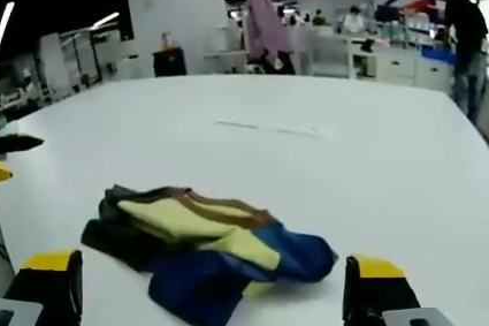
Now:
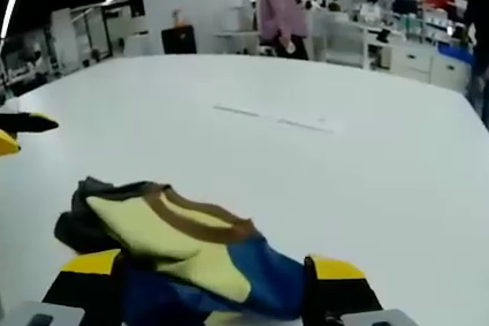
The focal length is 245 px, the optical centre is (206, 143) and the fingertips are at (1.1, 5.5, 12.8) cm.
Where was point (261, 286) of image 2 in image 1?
[288, 256]
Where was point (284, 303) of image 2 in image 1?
[309, 268]
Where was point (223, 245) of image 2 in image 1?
[248, 230]
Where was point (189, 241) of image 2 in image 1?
[221, 226]
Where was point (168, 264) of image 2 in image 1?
[208, 244]
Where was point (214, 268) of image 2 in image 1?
[248, 244]
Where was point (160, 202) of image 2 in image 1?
[187, 200]
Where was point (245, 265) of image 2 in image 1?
[270, 242]
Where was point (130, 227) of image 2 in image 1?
[168, 221]
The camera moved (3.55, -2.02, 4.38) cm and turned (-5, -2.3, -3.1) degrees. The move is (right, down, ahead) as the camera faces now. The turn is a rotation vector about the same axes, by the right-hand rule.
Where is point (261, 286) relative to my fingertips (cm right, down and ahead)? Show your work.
In image 1: (288, 256)
Lens distortion: too large to triangulate
Depth ≈ 16.9 cm
Right of the camera ≈ 4.4 cm
Down from the camera ≈ 11.4 cm
From the fingertips = (right, down, depth) - fingertips = (4.4, 11.4, 16.9) - (1.1, 5.5, 12.8) = (3.3, 5.9, 4.1) cm
Between the fingers? no
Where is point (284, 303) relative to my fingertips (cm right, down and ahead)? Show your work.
In image 1: (309, 268)
Lens distortion: too large to triangulate
Depth ≈ 15.6 cm
Right of the camera ≈ 6.1 cm
Down from the camera ≈ 12.6 cm
From the fingertips = (right, down, depth) - fingertips = (6.1, 12.6, 15.6) - (1.1, 5.5, 12.8) = (5.0, 7.1, 2.8) cm
Between the fingers? no
